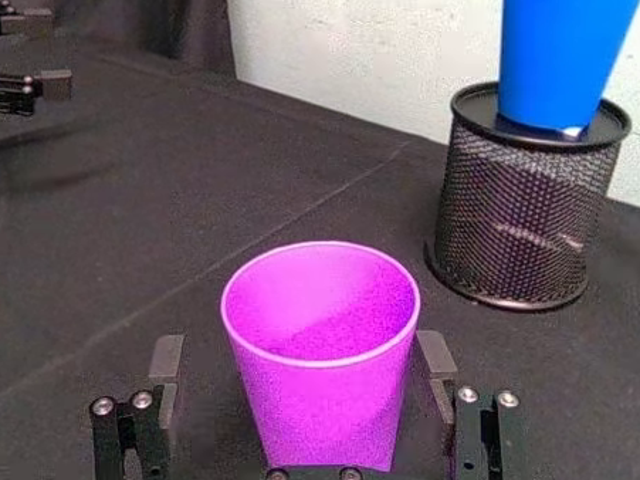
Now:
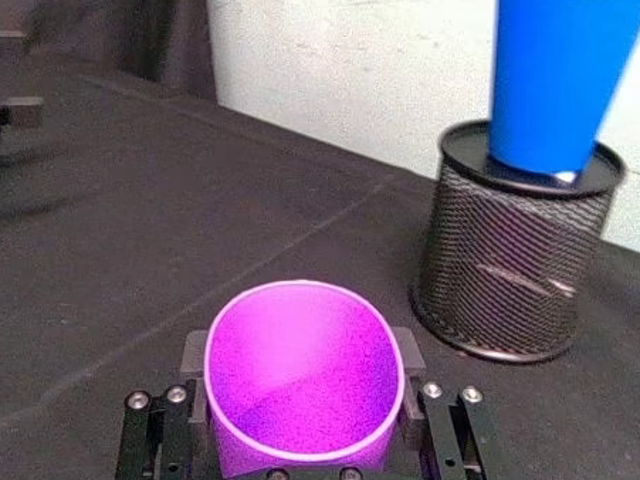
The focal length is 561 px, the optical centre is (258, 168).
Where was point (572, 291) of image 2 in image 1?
[581, 245]
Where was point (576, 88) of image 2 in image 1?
[581, 46]
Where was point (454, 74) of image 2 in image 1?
[471, 44]
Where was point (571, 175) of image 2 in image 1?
[577, 130]
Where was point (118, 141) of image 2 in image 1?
[142, 115]
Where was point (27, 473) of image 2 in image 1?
[75, 407]
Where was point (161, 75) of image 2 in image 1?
[180, 53]
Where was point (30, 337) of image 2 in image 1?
[70, 292]
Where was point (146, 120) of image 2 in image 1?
[168, 95]
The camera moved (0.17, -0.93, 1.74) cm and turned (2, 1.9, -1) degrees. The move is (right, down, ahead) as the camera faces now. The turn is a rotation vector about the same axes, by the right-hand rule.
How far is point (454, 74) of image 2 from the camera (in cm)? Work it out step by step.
Match in image 1: (471, 44)
Lens distortion: small
With the camera's turn undone = (471, 44) rotated by (-2, -1.9, 1) degrees = (451, 69)
Disparity in y = 69 − 74 = -5 px, too small to triangulate
Depth by eye ≈ 71.0 cm
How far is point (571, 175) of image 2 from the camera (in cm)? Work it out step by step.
Match in image 1: (577, 130)
Lens distortion: small
With the camera's turn undone = (577, 130) rotated by (-2, -1.9, 1) degrees = (553, 155)
Disparity in y = 155 − 175 = -20 px
Pixels from centre = 155 − 168 = -13 px
Depth = (focal length × move down − pixels from centre × move ahead) ÷ disparity = (561 × (-0.93) − (-13) × 1.74) ÷ (-20) = (-521.73 − (-22.62)) ÷ (-20) = -499.11 ÷ (-20) = 25.0 cm
